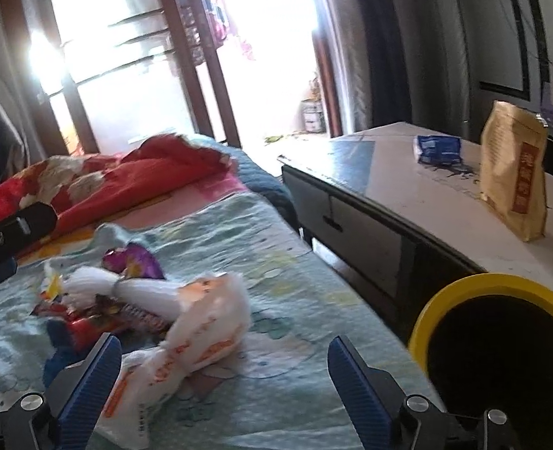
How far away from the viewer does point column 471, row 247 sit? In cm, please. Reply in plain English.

The camera is 51.7 cm from point column 471, row 247.

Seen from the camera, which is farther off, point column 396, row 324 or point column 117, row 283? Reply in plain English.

That would be point column 396, row 324.

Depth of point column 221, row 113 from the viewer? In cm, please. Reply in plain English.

I'd estimate 170.1 cm.

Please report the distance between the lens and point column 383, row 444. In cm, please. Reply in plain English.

Close to 6.5 cm.

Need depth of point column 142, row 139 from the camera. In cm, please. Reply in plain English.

It's 160.2 cm away.

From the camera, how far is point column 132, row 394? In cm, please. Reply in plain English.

It's roughly 16.5 cm from the lens.

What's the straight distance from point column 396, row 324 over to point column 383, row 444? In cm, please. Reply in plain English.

Somewhere around 82.8 cm.

